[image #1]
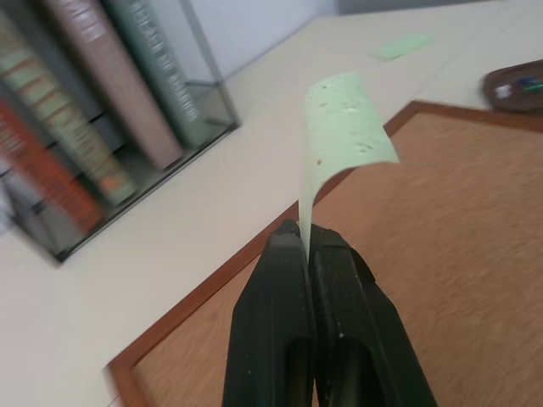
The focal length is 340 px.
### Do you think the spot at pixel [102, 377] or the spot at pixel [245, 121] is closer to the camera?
the spot at pixel [102, 377]

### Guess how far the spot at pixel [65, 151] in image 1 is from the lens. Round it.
about 39 cm

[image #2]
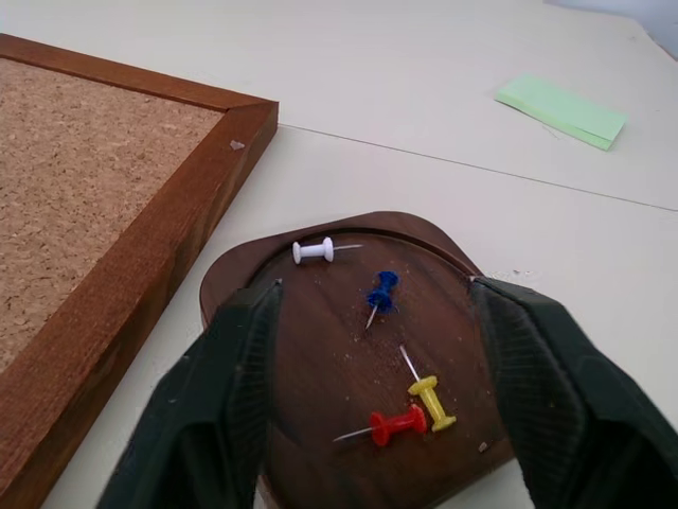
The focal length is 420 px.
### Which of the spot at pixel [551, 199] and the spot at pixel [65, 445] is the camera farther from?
the spot at pixel [551, 199]

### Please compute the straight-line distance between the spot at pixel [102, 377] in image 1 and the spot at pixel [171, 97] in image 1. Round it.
about 34 cm

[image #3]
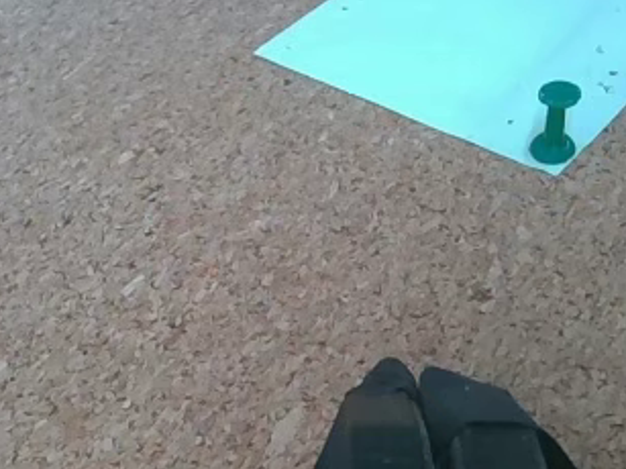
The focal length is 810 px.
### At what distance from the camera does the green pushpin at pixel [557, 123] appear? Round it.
about 13 cm

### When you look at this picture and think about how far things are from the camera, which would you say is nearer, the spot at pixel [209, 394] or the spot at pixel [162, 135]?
the spot at pixel [209, 394]

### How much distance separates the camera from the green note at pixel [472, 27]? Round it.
about 17 cm

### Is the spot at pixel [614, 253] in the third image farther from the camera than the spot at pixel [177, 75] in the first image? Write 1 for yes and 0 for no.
0

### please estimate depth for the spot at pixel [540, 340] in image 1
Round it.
about 17 cm

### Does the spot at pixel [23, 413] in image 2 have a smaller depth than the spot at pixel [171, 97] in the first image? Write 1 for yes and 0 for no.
1

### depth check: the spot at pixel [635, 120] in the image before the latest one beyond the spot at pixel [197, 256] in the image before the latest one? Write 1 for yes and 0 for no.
1

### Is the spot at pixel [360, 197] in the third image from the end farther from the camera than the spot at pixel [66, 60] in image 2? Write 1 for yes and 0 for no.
1

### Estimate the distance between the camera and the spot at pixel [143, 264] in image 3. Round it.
about 13 cm

